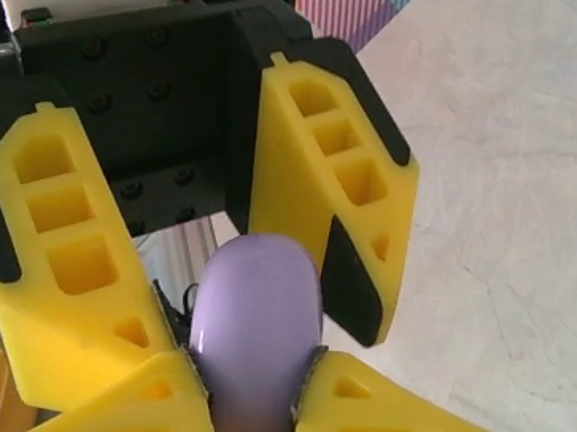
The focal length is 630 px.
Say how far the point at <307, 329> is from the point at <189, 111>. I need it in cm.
9.5 cm

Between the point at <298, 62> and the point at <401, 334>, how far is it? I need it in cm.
40.5 cm

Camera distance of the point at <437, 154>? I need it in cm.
58.3 cm

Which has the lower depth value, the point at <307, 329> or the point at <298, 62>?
the point at <307, 329>

